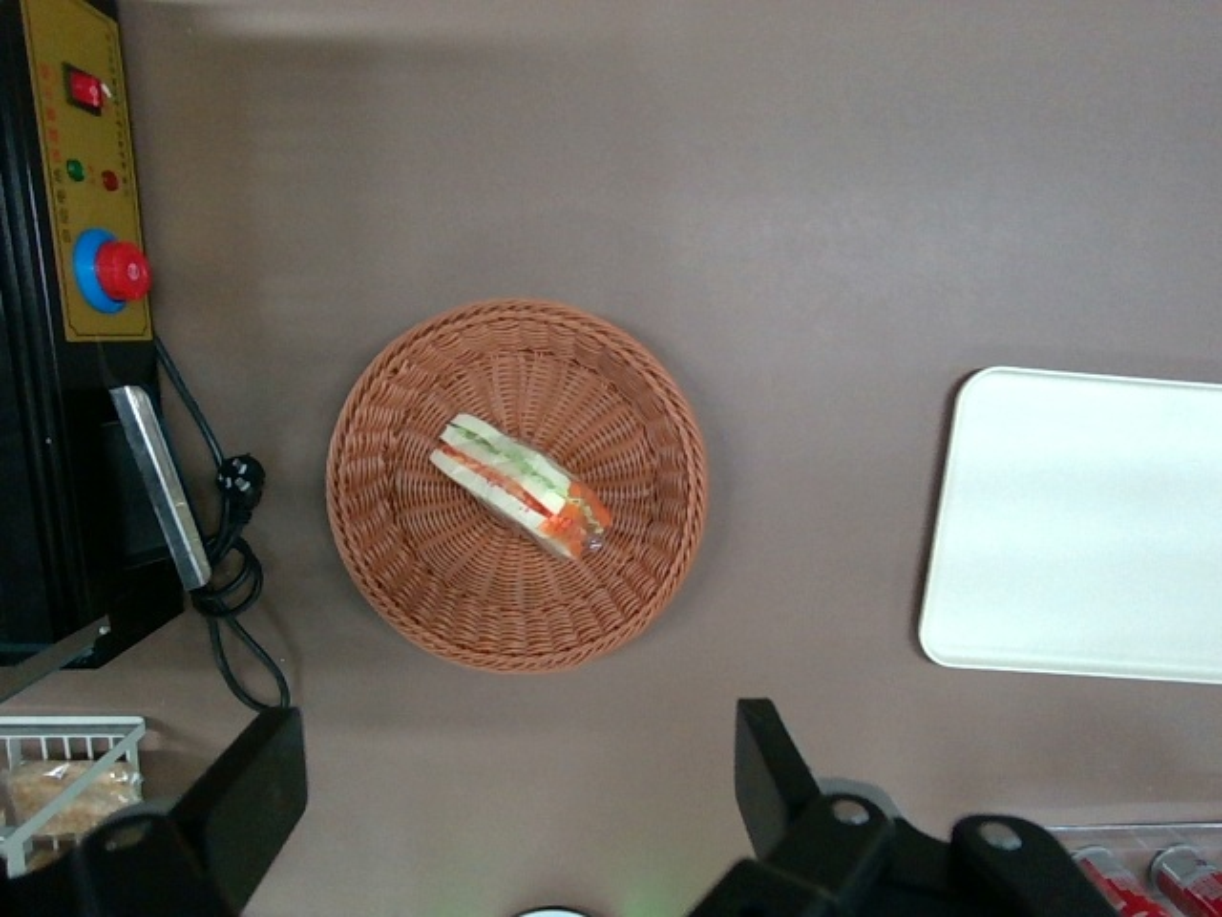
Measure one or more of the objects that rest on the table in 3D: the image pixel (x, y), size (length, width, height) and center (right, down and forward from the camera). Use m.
1. brown wicker basket: [470, 589]; [0.284, 0.283, 0.056]; [-0.071, 0.022, 0.598] m

